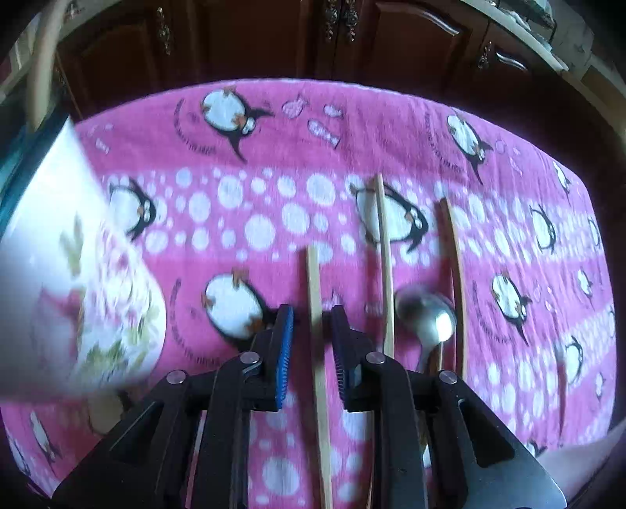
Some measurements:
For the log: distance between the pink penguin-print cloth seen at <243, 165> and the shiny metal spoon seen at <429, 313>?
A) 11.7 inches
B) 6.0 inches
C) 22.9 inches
B
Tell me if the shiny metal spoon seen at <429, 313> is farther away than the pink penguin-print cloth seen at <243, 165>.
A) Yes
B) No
B
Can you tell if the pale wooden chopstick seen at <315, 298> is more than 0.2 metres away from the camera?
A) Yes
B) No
B
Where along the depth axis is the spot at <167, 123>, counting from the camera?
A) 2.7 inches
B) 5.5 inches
B
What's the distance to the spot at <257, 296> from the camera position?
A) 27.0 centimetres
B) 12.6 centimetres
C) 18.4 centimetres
B
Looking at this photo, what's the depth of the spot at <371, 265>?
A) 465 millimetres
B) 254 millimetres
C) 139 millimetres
C
